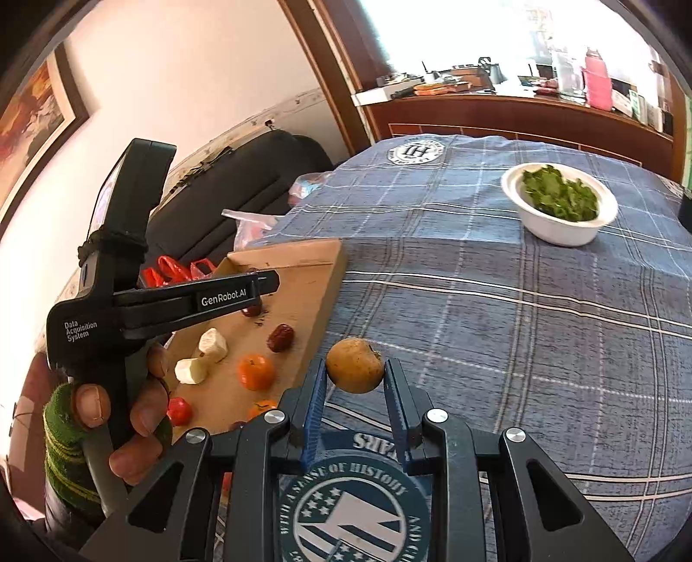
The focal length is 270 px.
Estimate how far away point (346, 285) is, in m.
0.304
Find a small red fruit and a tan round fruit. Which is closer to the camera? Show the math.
Small red fruit: pixel (178, 410), depth ≈ 22.5 cm
Tan round fruit: pixel (356, 365), depth ≈ 10.9 cm
Compare the depths: 10.9 < 22.5
Answer: tan round fruit
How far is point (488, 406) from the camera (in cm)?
16.5
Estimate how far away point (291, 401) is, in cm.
8.7
